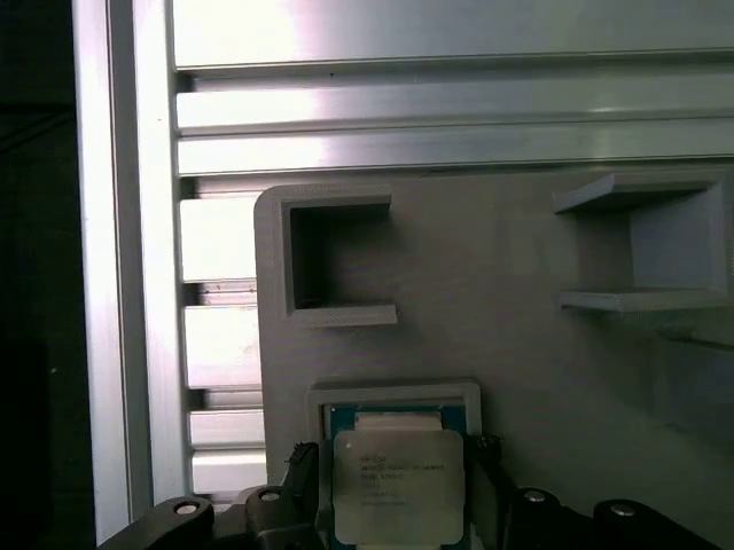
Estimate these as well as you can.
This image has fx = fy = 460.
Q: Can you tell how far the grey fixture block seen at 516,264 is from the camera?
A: I'd say 0.162 m.
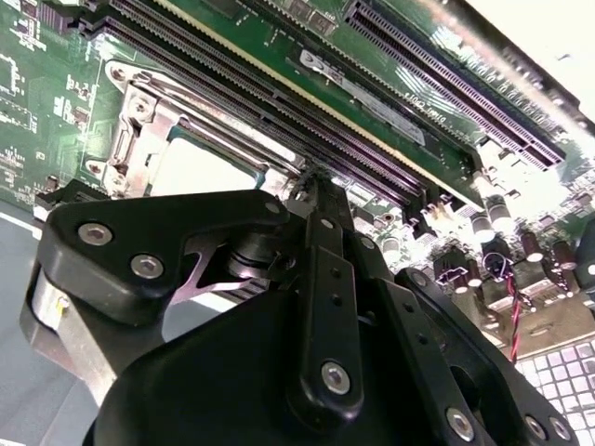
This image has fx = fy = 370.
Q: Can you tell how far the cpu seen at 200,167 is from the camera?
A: I'd say 0.157 m.
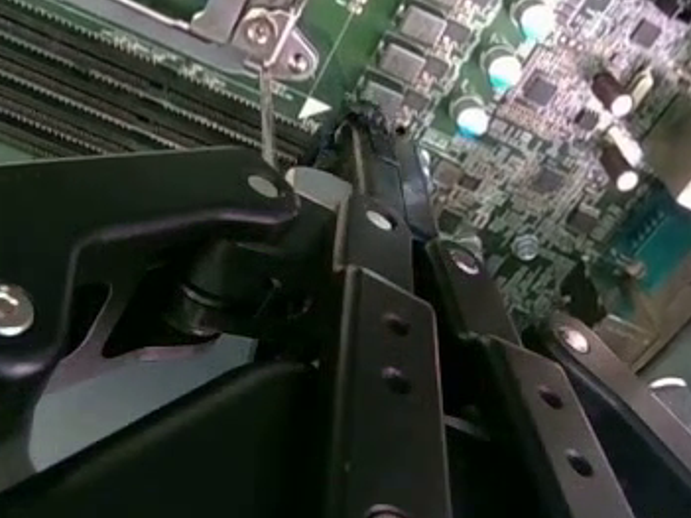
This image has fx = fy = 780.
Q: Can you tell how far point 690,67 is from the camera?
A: I'd say 0.198 m.
